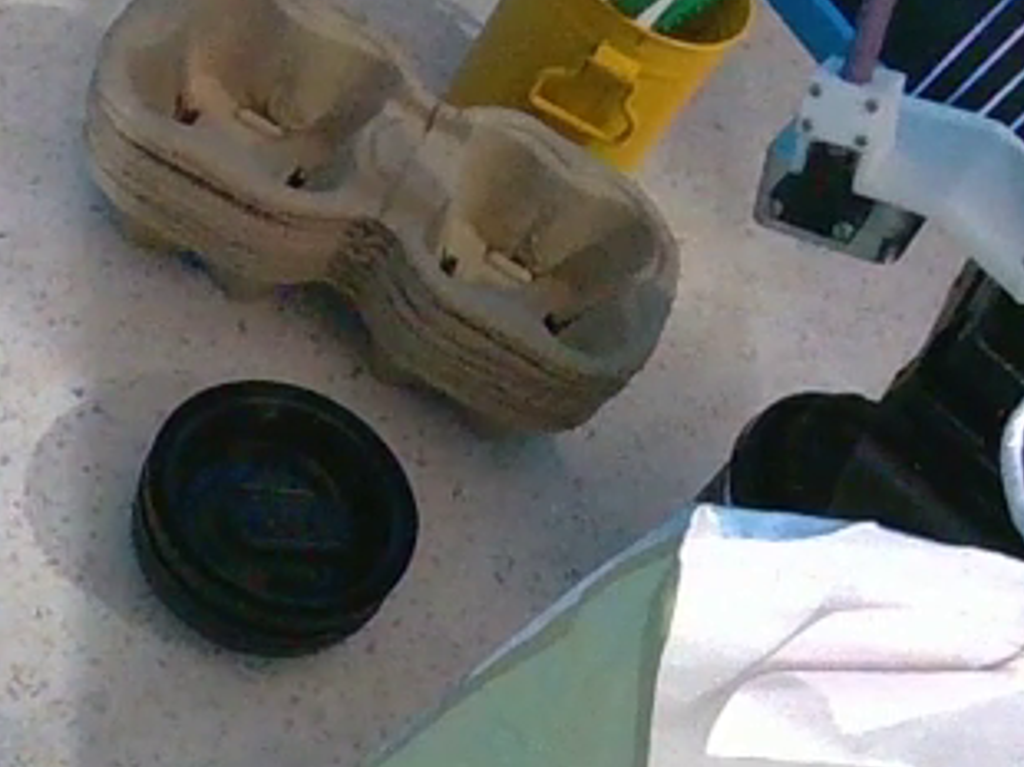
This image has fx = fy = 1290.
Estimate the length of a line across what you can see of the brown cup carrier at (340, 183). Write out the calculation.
Physical span ≈ 20.9 cm
Opposite edges: (104, 44), (642, 360)
Apparent span = √((642 - 104)² + (360 - 44)²) = 624 px
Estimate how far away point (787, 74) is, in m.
0.711
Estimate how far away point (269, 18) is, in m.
0.467
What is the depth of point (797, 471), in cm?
38.9
